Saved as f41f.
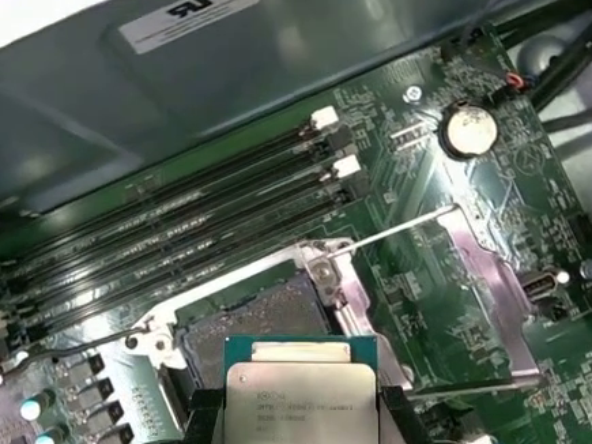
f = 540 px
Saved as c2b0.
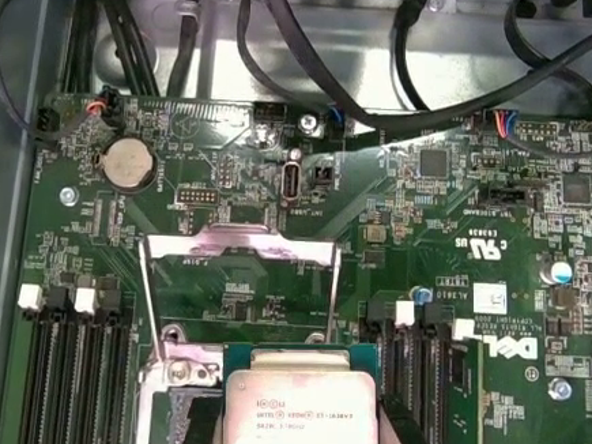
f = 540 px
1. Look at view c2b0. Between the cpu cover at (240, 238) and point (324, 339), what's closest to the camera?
The cpu cover at (240, 238)
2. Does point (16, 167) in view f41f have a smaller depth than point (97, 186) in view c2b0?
Yep
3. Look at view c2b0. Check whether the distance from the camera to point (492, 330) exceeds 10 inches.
Nope
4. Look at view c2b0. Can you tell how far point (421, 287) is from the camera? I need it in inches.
Approx. 8.4 inches
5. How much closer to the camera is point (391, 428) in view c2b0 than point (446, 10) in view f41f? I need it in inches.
2.4 inches
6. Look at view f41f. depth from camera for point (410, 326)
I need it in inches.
Approx. 8.7 inches
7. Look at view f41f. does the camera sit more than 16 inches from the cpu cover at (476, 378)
Nope
